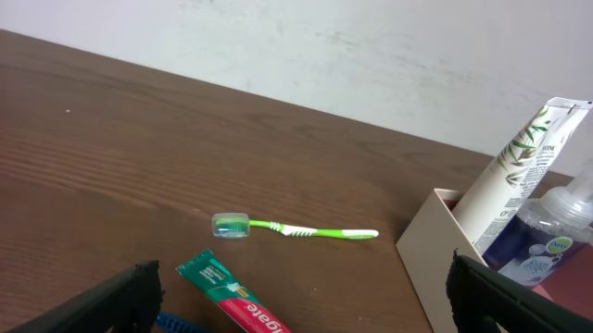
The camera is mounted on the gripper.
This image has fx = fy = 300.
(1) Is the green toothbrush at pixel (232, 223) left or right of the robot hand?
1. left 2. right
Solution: 1
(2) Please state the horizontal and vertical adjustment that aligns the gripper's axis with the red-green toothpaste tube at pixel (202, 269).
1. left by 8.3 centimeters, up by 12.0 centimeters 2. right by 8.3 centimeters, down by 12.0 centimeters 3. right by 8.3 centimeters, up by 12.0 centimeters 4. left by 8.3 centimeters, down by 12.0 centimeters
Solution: 4
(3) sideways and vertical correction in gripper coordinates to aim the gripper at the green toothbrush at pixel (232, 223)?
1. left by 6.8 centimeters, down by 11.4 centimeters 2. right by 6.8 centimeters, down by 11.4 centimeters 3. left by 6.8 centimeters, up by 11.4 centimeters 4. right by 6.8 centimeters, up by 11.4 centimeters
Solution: 1
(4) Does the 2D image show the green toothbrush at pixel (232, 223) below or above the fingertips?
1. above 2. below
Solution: 1
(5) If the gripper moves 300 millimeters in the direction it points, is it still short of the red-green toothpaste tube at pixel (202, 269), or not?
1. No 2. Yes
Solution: 1
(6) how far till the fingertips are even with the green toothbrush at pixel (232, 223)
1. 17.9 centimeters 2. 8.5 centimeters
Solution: 1
